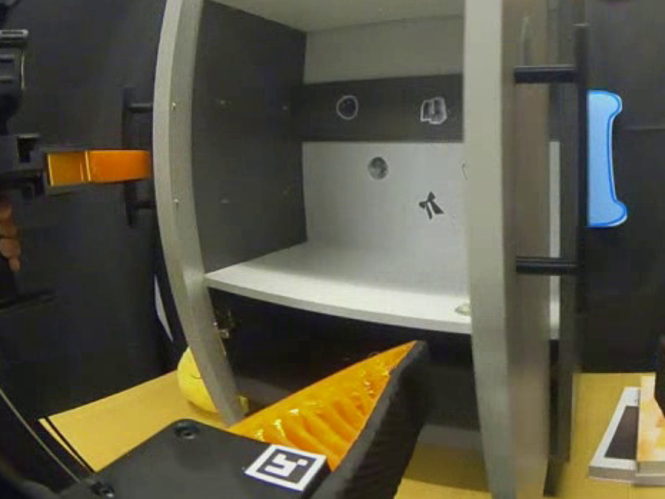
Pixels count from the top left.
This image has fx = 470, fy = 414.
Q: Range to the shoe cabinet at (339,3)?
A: It's roughly 57.6 centimetres from the lens.
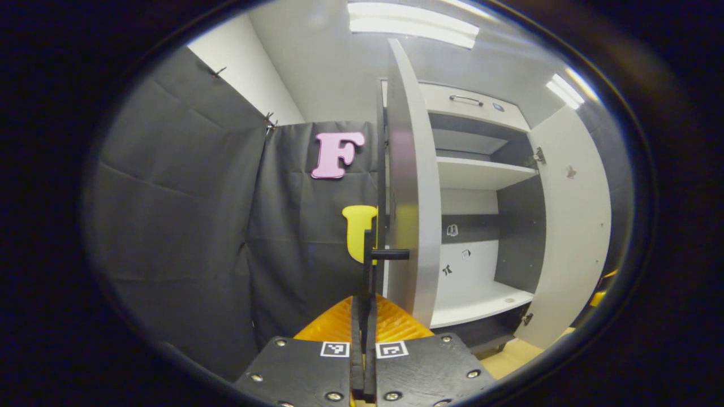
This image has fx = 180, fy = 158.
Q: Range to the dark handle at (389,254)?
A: It's roughly 12.7 centimetres from the lens.
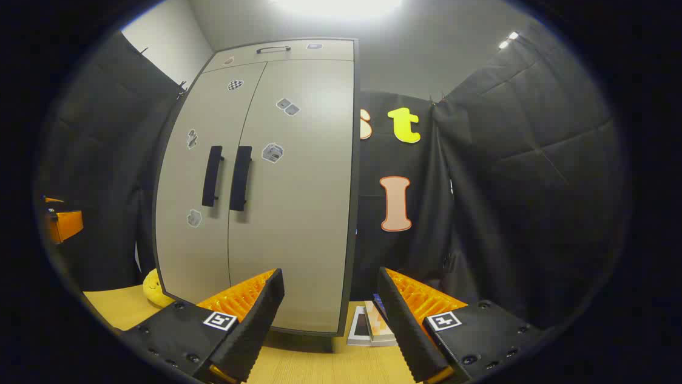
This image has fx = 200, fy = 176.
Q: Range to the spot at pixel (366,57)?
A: It's roughly 118.2 centimetres from the lens.
